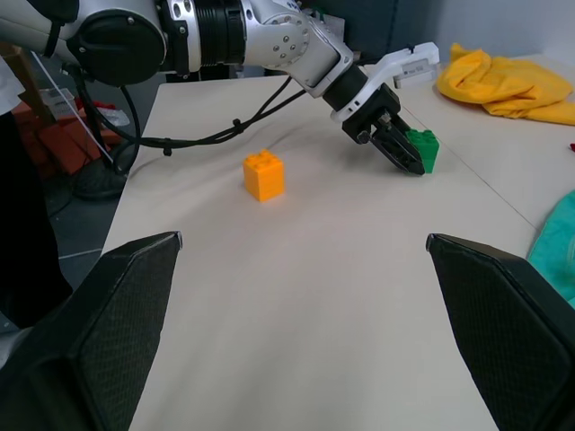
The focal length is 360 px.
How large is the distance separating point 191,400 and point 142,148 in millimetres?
338

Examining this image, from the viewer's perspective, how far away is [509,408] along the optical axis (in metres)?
0.067

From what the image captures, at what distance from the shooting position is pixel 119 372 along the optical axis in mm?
65

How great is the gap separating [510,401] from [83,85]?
13.55 inches

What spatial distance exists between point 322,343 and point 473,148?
33.9cm

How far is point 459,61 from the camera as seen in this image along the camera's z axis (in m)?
0.605

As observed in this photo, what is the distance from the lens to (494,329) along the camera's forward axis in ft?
0.232

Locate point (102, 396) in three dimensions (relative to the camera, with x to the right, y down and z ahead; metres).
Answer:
(-0.030, 0.030, 0.059)

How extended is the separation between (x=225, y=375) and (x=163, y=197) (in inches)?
8.30

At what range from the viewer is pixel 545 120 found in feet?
1.643

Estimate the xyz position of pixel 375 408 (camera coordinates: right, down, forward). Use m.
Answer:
(0.052, 0.109, 0.199)

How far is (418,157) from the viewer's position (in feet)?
1.241

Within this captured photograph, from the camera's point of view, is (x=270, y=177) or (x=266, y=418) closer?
(x=266, y=418)

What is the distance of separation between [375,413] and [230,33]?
0.297 metres

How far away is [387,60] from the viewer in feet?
1.161

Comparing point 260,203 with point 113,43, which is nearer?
point 113,43

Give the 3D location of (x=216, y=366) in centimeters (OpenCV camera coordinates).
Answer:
(-4.2, 9.5, 22.2)

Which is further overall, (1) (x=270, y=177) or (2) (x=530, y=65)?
(2) (x=530, y=65)

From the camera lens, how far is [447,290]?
0.091m

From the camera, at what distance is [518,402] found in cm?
6.4

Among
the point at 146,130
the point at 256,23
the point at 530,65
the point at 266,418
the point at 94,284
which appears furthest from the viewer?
the point at 530,65

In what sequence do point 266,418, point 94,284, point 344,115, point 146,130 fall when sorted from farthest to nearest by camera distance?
point 146,130
point 344,115
point 266,418
point 94,284

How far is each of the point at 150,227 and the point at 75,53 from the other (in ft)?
0.499
